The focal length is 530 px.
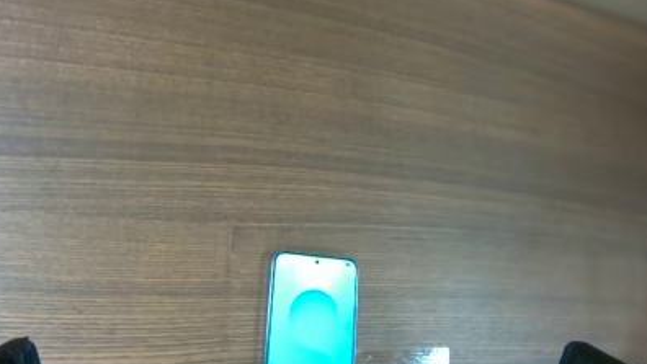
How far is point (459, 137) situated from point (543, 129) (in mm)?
110

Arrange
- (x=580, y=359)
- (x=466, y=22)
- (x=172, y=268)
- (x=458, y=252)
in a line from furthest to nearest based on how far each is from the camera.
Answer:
(x=466, y=22)
(x=458, y=252)
(x=172, y=268)
(x=580, y=359)

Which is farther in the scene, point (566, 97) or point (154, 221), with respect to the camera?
point (566, 97)

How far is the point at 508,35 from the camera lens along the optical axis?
0.553 metres

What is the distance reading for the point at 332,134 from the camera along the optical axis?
438mm

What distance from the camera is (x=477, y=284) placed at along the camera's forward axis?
1.538 feet

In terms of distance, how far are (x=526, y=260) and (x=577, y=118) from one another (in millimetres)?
179

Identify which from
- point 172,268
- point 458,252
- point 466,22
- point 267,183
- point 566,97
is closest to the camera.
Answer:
point 172,268

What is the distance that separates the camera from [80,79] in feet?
1.188

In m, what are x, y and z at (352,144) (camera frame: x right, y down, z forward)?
(0.023, -0.031, 0.444)

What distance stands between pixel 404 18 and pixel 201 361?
347 millimetres

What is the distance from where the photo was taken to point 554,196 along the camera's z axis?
1.743ft

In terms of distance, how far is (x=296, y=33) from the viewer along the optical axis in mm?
444

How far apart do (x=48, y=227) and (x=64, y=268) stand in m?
0.028

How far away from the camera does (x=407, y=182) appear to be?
0.460 meters

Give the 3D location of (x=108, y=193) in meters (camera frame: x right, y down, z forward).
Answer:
(-0.146, 0.008, 0.354)

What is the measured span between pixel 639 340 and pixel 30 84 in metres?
0.595

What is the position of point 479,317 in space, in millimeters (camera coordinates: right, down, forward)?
(135, 117, 462)

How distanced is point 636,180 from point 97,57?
0.558 m

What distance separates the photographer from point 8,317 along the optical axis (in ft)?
1.033

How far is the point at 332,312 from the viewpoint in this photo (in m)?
0.396

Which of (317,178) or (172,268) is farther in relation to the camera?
(317,178)

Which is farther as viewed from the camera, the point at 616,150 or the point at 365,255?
the point at 616,150
